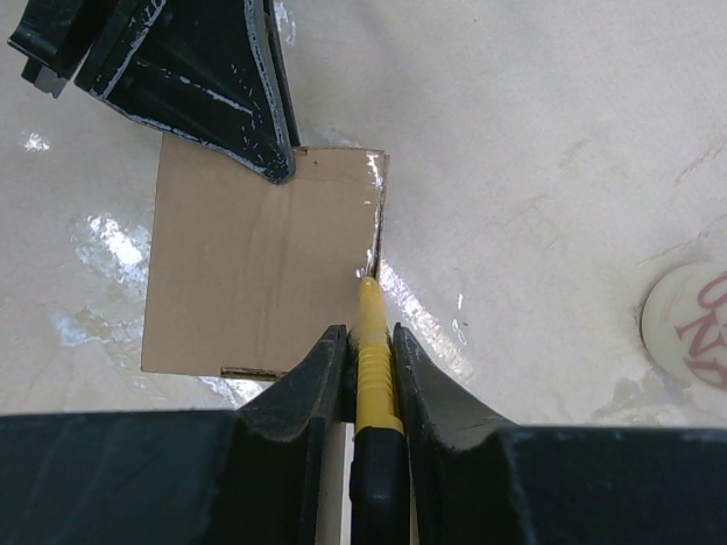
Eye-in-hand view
Is pixel x=86, y=451 more remote from the camera than the yellow-and-black cutter @ x=371, y=345? Reply YES or NO.
Answer: NO
Is pixel x=212, y=248 more remote from the camera than pixel x=29, y=346? Reply YES or NO.
Answer: NO
Is pixel x=680, y=345 more remote from the camera than the box @ x=261, y=262? Reply YES or NO.
Answer: YES
Is pixel x=450, y=51 more remote from the camera than pixel x=365, y=165? Reply YES or NO.
Answer: YES
What is the Euclidean distance between the yellow-and-black cutter @ x=371, y=345 and the box @ x=261, y=262?
Answer: 9.9 cm
If I drew a straight line from pixel x=212, y=248 to pixel x=365, y=165, how long would it be?
Answer: 7.8 cm
Straight-line distance, pixel x=450, y=51 to pixel x=86, y=451?
Answer: 28.9 cm
